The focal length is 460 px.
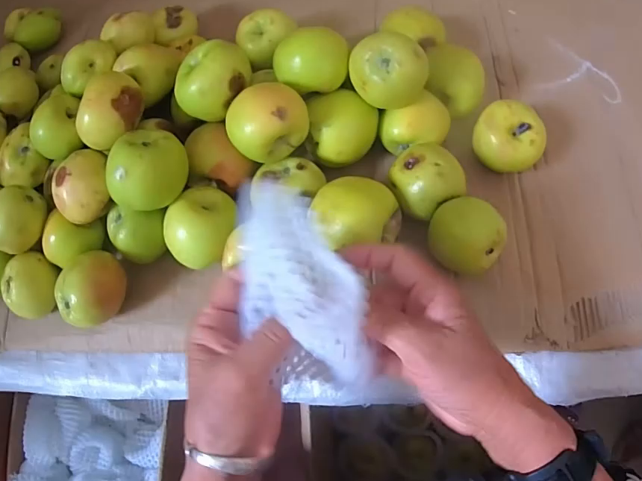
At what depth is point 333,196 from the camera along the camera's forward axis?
328mm

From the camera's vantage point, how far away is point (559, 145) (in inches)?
15.24

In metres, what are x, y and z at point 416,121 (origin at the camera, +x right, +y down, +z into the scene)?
(0.074, -0.098, 0.359)

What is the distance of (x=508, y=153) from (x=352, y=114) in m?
0.13

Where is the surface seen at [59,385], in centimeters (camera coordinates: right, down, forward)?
(-26.0, 12.5, 37.5)

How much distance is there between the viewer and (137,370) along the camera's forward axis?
0.37 meters

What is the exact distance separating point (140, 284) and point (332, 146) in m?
0.20

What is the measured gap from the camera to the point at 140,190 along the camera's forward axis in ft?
1.03

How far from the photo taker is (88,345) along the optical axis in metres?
0.38

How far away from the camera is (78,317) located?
0.33 metres

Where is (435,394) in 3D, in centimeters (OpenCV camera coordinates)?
(5.7, 7.8, 21.9)

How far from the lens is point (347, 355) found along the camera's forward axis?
0.22 metres

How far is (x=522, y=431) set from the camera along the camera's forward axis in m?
0.21

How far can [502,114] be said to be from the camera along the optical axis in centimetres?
34.1

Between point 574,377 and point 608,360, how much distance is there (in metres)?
0.04

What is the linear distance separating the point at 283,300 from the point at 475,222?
16.2 cm
